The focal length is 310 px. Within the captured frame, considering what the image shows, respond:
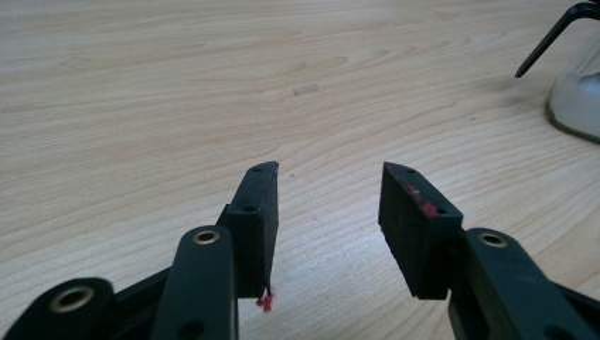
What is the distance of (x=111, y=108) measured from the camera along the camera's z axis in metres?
0.206

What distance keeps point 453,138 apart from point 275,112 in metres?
0.128

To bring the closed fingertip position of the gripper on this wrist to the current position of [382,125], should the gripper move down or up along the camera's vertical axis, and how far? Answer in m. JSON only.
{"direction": "up", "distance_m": 0.040}

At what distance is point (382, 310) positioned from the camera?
13.0 centimetres

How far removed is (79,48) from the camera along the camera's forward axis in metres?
0.256

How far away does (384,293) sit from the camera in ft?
0.443

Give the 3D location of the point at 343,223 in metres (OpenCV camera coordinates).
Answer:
(0.022, 0.027, 0.159)

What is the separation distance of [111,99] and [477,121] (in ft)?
0.881

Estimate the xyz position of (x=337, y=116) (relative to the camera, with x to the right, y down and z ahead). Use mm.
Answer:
(27, -39, 222)

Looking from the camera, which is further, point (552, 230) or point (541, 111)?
point (541, 111)

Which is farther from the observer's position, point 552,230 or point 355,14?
point 355,14

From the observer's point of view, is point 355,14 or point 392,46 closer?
point 392,46

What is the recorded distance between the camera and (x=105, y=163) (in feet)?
0.568

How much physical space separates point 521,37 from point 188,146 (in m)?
0.404

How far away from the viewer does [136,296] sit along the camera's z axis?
0.061 meters

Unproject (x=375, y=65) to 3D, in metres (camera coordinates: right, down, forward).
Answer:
(0.069, -0.096, 0.282)

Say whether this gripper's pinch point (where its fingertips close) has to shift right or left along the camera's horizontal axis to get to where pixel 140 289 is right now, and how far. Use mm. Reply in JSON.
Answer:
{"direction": "left", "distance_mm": 42}

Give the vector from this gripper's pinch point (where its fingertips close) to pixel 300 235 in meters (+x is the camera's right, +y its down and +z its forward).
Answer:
(-0.009, 0.025, 0.038)

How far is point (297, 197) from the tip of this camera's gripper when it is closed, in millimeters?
56

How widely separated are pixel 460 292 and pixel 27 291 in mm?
158

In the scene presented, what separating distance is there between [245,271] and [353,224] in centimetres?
9.2

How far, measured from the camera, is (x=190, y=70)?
248 millimetres

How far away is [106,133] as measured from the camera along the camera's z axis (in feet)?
0.623

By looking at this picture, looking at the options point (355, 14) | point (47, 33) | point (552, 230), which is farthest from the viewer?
point (355, 14)

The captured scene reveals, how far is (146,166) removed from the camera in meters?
0.174

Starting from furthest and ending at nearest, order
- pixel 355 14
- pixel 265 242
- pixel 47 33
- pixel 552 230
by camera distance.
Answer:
pixel 355 14, pixel 47 33, pixel 552 230, pixel 265 242

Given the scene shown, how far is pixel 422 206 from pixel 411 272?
0.75 inches
